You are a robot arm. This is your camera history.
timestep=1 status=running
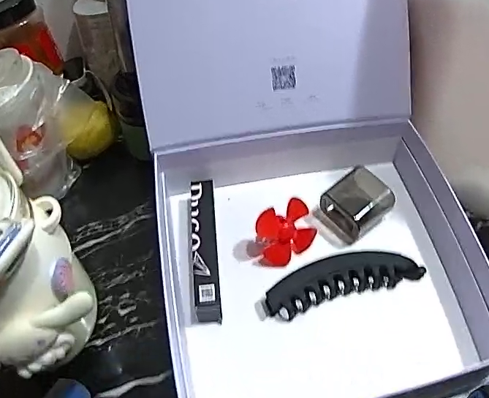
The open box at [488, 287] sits 28.1 cm from the camera.
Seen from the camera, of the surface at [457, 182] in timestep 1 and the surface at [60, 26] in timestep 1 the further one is the surface at [60, 26] in timestep 1.
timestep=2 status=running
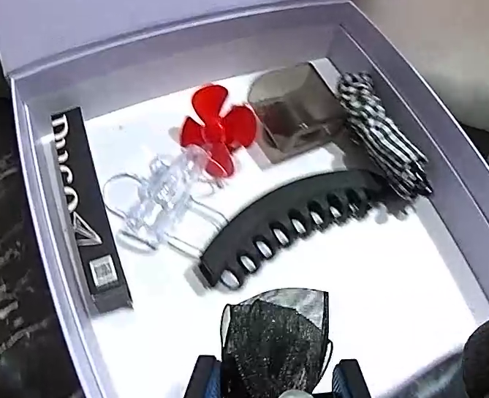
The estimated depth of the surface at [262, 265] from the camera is 23.8 cm.
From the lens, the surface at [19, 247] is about 23.3 cm away.
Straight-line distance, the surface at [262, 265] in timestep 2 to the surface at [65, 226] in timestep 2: 10.5 cm.
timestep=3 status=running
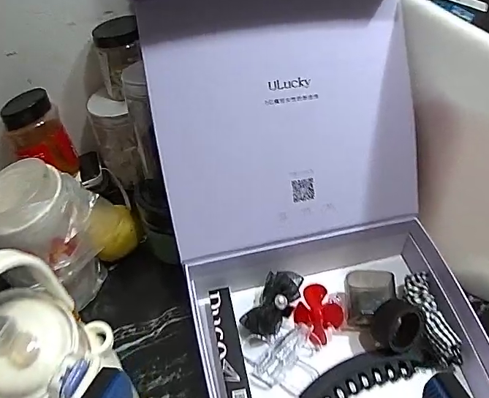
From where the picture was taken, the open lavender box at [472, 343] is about 32.9 cm away.
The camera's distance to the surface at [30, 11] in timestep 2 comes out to 20.7 cm.
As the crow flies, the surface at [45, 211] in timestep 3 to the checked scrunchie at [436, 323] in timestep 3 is 33.9 cm.
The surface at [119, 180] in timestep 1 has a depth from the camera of 42.2 cm.
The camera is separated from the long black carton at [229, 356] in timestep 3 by 34.7 cm.
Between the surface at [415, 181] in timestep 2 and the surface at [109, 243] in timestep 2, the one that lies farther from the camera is the surface at [415, 181] in timestep 2.
